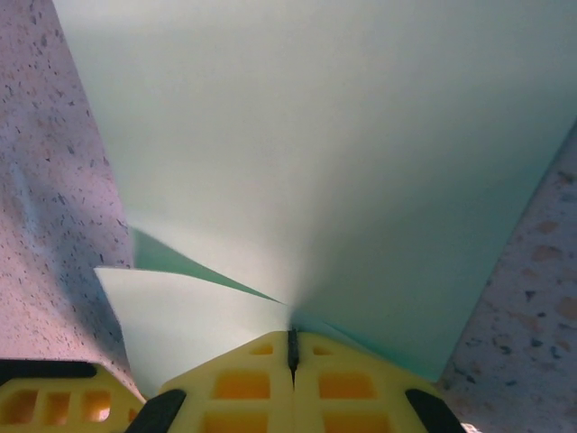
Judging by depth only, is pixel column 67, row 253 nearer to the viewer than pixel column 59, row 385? no
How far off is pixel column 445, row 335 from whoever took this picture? 70 millimeters
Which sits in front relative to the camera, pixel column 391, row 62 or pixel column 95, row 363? pixel column 391, row 62
